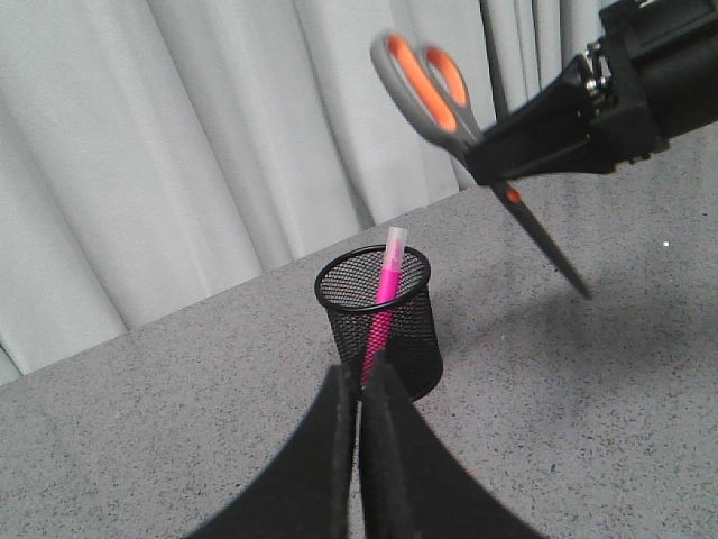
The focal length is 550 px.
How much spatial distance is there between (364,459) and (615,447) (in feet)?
1.03

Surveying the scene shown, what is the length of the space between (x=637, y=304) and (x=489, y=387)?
0.507ft

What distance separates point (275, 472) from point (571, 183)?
676mm

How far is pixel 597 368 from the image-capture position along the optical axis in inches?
16.32

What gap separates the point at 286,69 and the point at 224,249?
0.20m

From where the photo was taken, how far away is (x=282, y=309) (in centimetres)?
56.9

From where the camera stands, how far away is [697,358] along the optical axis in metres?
0.41

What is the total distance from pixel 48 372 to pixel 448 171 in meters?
0.50

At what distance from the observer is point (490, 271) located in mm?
557

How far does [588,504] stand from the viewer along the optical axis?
0.33 metres

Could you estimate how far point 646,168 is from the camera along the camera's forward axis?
673mm

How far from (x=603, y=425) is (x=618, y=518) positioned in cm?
6.8

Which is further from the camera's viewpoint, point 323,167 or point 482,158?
point 323,167

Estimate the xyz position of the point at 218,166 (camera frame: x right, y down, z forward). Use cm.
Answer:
(-14.8, -8.4, 57.9)

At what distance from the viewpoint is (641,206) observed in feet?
1.99

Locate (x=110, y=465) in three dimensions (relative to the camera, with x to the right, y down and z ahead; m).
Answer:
(-0.191, 0.167, 0.428)

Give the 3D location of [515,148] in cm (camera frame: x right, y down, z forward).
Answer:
(7.4, -4.7, 26.5)

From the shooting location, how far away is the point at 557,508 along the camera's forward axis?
0.33m

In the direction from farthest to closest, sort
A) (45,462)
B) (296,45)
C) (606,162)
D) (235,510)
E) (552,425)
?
(296,45), (45,462), (552,425), (606,162), (235,510)

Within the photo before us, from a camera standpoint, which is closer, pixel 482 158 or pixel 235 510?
pixel 235 510

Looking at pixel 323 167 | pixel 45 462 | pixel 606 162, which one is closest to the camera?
pixel 606 162

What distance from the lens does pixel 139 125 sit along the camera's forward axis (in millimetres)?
510

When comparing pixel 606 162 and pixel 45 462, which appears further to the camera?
pixel 45 462
